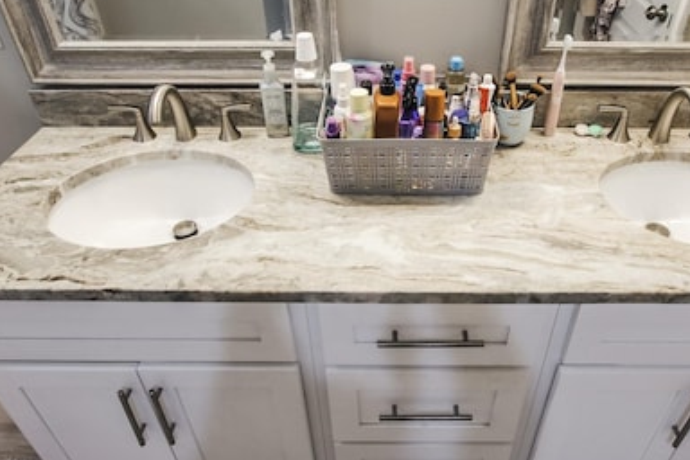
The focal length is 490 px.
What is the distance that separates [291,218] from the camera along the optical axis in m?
0.90

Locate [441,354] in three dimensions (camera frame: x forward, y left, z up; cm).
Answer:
(88, -17, -21)

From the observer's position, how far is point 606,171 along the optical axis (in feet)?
3.23

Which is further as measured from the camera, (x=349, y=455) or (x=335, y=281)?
(x=349, y=455)

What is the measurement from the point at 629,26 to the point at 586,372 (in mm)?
718

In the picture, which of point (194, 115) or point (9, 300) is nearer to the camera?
point (9, 300)

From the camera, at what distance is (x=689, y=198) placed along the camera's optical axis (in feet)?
3.37

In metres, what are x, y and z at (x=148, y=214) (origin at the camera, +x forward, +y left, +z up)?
(1.15, 0.43, 0.04)

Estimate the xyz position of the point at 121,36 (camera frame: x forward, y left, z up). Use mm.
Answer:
(1104, 491, 435)

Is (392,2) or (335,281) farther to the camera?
(392,2)

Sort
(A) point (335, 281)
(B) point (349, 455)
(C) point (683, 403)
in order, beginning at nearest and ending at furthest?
(A) point (335, 281)
(C) point (683, 403)
(B) point (349, 455)

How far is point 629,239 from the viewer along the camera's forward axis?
0.79 metres

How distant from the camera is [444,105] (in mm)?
872

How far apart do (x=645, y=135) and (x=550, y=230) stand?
1.47 ft

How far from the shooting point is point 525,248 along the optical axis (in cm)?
80

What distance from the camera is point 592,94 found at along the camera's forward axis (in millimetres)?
1035

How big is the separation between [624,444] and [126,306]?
3.24ft

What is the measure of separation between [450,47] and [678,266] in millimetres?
631

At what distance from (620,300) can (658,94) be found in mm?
580

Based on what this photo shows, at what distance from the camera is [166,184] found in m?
1.14

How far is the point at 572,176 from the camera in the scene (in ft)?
3.12

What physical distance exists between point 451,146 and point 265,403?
60cm

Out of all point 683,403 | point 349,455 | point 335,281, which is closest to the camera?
point 335,281
